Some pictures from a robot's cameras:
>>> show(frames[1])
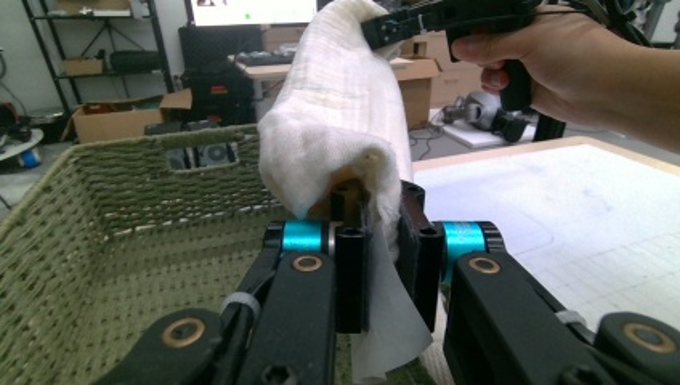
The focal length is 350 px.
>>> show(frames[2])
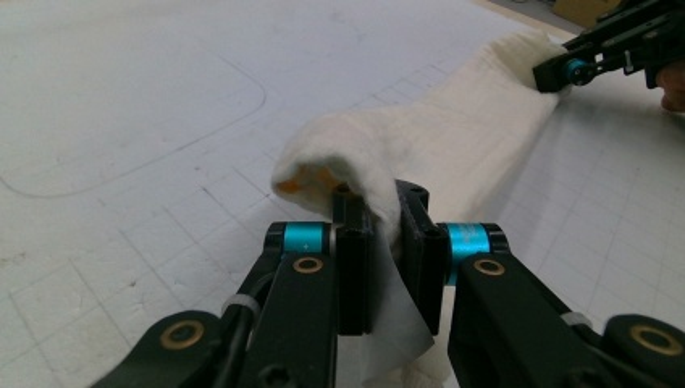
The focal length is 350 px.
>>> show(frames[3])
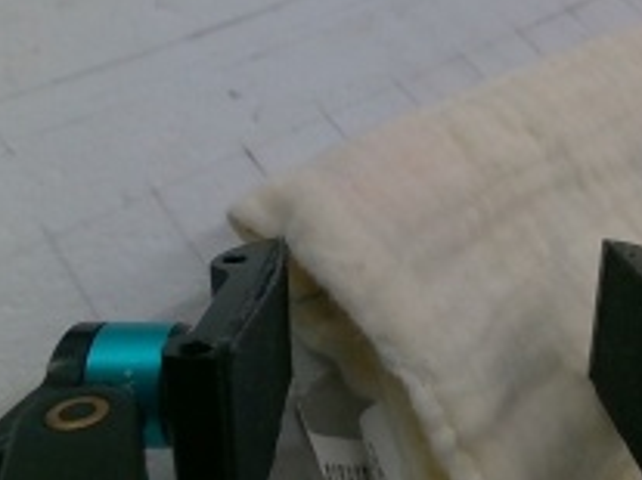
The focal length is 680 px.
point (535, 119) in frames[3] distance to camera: 0.13 m.
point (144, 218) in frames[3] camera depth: 0.12 m.
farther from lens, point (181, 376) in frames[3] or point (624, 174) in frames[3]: Point (624, 174) in frames[3].
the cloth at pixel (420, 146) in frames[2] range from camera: 0.20 m.
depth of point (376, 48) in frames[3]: 0.16 m.
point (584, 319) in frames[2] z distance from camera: 0.06 m.
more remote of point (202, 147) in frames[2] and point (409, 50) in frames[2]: Point (409, 50) in frames[2].
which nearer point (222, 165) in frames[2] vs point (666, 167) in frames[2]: Point (222, 165) in frames[2].
